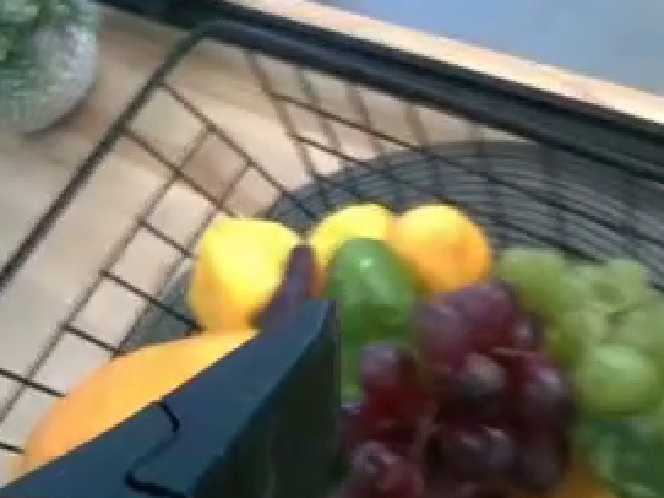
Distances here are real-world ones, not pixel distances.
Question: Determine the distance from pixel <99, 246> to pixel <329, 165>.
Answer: 0.147 metres

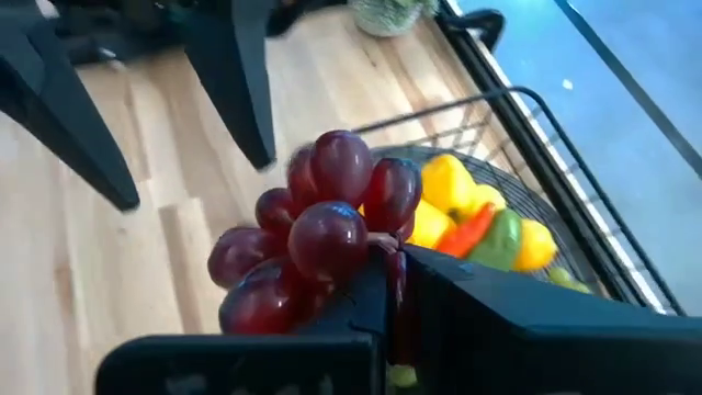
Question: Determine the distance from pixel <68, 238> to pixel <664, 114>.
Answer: 2.074 metres

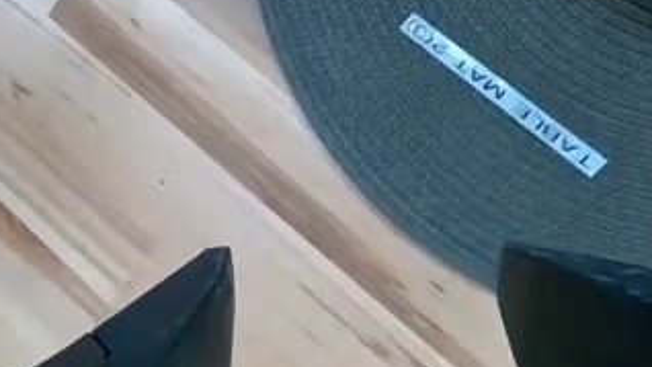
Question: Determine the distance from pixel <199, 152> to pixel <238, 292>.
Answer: 0.065 metres

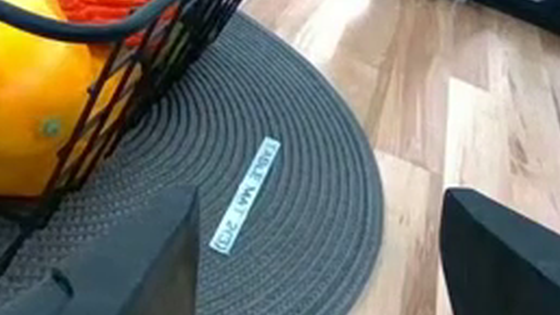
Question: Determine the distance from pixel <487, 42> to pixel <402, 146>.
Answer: 0.238 metres

